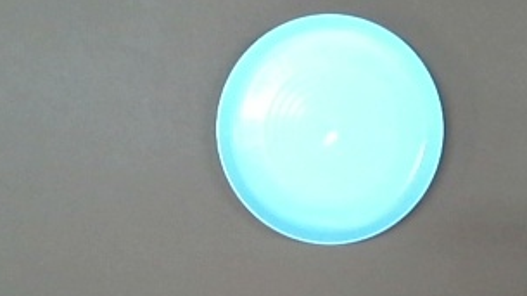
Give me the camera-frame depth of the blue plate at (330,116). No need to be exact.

About 56 centimetres.

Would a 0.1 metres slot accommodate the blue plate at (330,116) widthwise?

No.

